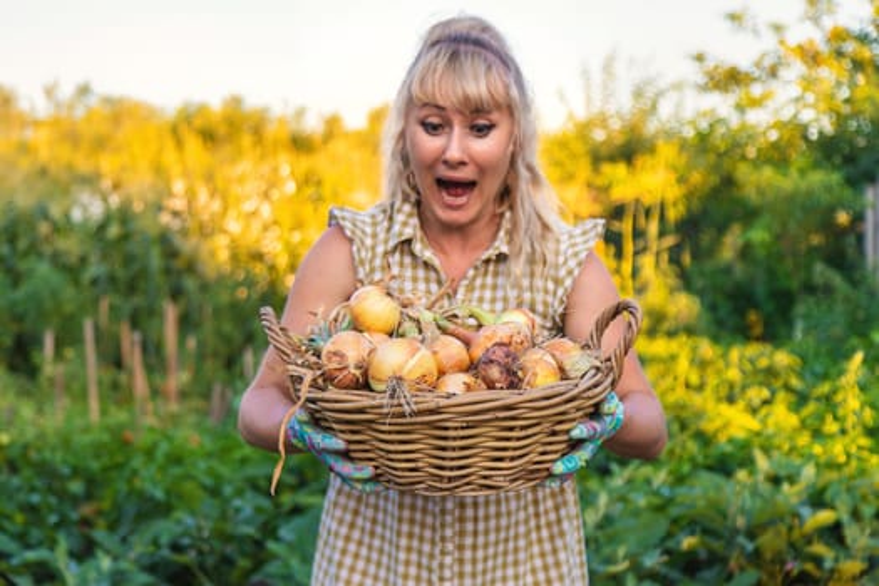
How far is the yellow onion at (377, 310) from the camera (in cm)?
173.6
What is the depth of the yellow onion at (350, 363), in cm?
161.6
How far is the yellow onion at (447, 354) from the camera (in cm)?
166.3
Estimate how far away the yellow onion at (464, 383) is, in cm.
158.9
